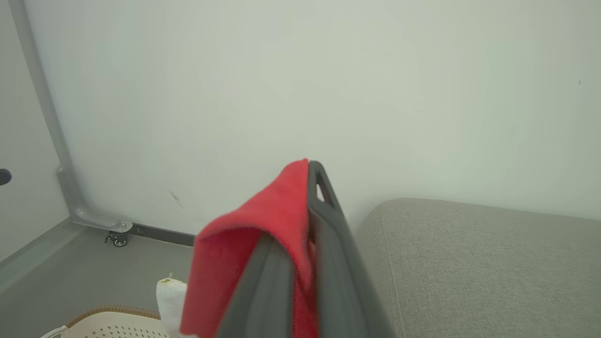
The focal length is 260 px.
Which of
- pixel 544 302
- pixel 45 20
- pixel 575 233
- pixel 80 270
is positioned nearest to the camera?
pixel 544 302

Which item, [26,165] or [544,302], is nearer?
[544,302]

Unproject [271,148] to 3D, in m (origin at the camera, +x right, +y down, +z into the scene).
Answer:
(-0.067, -0.049, 0.598)

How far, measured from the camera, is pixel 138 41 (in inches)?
21.23

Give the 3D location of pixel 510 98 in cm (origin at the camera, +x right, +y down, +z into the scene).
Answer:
(37.6, -12.6, 45.4)

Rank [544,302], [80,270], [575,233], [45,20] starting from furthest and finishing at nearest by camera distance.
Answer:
[80,270]
[45,20]
[575,233]
[544,302]

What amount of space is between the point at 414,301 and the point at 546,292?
0.152m

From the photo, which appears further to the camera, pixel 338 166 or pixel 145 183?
pixel 145 183

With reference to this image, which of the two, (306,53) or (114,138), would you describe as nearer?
(306,53)

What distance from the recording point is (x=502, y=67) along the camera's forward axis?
43.4 centimetres

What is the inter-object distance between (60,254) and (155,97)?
0.584 meters

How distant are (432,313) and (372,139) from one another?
333 millimetres

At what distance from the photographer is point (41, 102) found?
24.83 inches

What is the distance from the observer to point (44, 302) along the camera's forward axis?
598 millimetres

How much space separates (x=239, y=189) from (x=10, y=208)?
580 millimetres

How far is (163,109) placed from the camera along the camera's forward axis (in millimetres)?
606

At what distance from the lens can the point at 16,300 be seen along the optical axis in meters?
0.592

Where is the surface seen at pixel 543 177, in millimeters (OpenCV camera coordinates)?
(483, 18, 506)

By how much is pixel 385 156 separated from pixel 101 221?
32.71 inches

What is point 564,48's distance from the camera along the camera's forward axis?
0.402 meters

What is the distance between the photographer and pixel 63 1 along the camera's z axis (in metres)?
0.527

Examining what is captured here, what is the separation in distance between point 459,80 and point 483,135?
11.9 centimetres

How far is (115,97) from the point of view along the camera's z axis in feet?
2.018
